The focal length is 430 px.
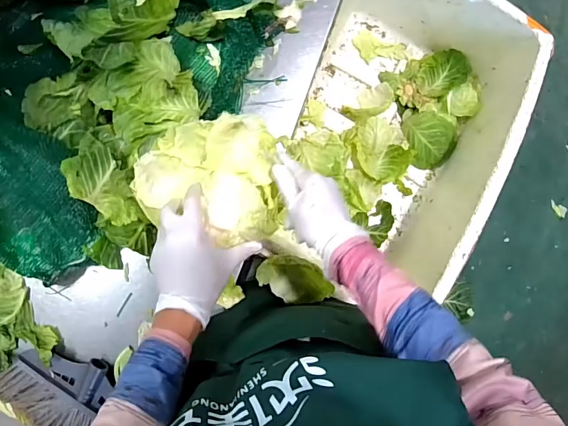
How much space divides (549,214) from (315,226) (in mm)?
1307

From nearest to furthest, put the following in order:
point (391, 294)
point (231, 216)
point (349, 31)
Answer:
point (391, 294), point (231, 216), point (349, 31)

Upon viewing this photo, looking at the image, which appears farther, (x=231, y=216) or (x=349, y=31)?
(x=349, y=31)

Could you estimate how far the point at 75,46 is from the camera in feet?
1.63

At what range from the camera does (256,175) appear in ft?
1.71

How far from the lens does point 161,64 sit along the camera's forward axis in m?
0.53

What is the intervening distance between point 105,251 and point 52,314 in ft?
0.48

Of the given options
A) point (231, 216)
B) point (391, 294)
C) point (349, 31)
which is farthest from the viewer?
point (349, 31)

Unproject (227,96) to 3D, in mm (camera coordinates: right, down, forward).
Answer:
(-73, -156, 551)

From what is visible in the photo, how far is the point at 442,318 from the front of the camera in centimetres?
36.8

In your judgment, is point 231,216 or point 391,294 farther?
point 231,216

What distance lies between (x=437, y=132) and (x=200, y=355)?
74.9 centimetres

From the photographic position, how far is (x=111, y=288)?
0.56 metres

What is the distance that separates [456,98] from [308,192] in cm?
65.3

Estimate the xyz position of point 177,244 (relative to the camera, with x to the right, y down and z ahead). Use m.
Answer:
(-0.110, 0.033, 0.432)

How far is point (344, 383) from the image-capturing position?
0.851 ft

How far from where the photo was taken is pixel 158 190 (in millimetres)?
527

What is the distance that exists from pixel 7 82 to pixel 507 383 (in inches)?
30.34

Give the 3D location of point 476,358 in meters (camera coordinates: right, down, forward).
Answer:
(0.174, 0.125, 0.332)

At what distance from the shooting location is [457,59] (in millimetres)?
936

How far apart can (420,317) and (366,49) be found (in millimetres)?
818

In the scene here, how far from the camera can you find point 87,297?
565 mm
